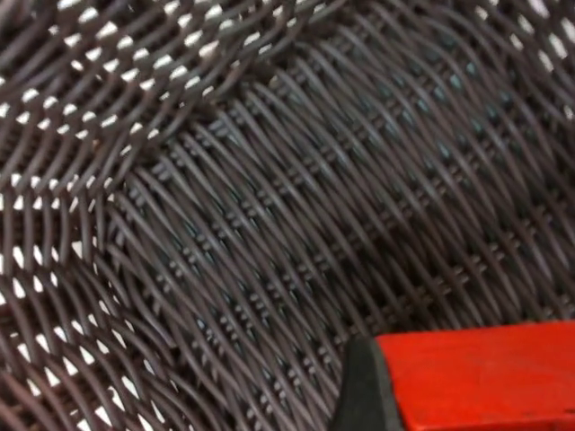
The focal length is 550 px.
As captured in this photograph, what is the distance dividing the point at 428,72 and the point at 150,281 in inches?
3.91

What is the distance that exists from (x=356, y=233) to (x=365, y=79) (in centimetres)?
4.4

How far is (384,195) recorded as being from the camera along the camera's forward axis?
155mm

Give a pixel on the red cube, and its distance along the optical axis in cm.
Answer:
(485, 378), 9.5 cm

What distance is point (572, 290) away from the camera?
0.150 metres

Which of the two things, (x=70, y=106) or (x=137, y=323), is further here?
(x=137, y=323)

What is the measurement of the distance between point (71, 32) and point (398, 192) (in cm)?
9.2

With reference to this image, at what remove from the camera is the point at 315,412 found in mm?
157

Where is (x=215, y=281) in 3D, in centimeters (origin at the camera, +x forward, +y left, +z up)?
(16.0, 2.1, -1.5)

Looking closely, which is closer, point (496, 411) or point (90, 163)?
point (496, 411)

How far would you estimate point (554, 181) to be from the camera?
0.494ft

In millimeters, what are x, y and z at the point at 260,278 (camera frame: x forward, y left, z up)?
(160, 8, -14)

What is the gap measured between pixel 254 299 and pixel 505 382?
0.080m

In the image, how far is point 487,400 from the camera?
0.301 ft

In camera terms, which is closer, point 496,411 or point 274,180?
point 496,411

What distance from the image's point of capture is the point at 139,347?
0.525 ft

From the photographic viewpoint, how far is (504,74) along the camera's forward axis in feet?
0.493

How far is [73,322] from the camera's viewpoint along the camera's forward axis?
15.2cm
